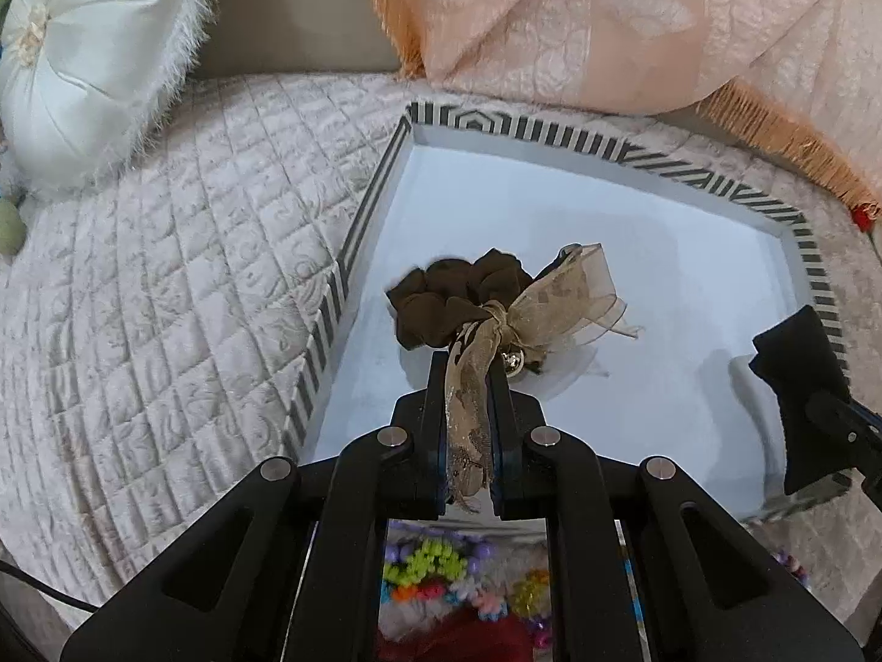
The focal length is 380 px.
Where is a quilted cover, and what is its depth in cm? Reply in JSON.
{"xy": [151, 332], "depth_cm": 17.3}
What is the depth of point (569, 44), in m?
0.258
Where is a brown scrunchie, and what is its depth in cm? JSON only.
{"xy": [433, 301], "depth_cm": 14.8}
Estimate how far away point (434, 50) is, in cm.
28.1
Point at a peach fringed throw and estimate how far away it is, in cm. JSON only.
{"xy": [683, 12], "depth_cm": 20.3}
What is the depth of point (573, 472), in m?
0.062
